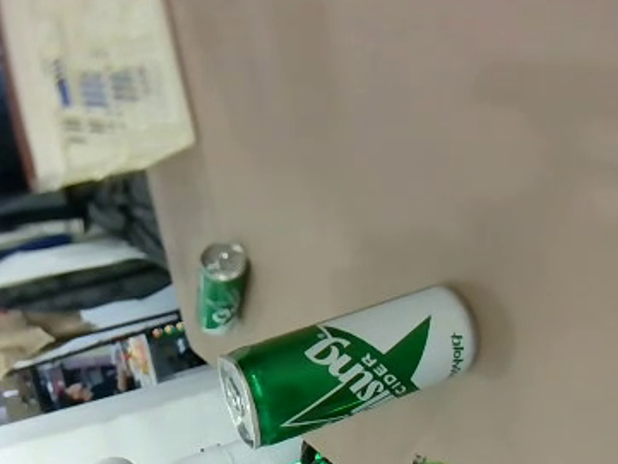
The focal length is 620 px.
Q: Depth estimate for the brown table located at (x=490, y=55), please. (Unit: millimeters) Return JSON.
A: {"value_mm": 275}
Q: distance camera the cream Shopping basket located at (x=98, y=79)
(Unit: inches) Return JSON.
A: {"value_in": 26.8}
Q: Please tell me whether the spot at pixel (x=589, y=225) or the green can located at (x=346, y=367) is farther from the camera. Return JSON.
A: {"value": "green can located at (x=346, y=367)"}
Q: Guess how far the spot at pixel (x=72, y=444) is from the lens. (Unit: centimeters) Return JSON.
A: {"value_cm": 166.5}
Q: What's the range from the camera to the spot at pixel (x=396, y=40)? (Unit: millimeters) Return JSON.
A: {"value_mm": 340}
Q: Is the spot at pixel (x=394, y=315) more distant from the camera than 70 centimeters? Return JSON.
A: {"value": false}
